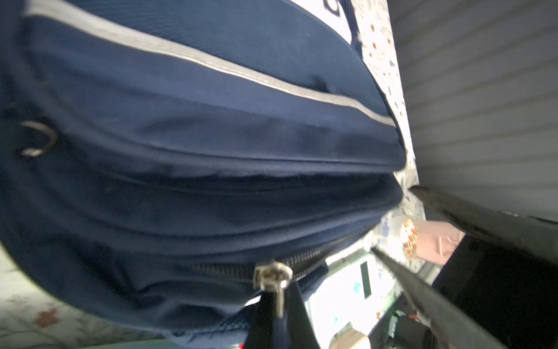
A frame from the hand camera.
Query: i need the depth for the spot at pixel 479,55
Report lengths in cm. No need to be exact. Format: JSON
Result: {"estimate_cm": 44}
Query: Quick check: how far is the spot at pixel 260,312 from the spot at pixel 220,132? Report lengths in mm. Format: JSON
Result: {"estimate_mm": 66}
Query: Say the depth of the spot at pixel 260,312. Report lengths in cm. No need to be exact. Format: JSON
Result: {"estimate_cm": 7}
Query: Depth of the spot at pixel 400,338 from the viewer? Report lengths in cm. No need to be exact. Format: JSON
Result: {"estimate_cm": 38}
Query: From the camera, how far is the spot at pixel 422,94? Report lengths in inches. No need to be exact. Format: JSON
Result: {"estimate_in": 21}
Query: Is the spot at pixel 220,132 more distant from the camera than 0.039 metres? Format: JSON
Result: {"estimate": true}
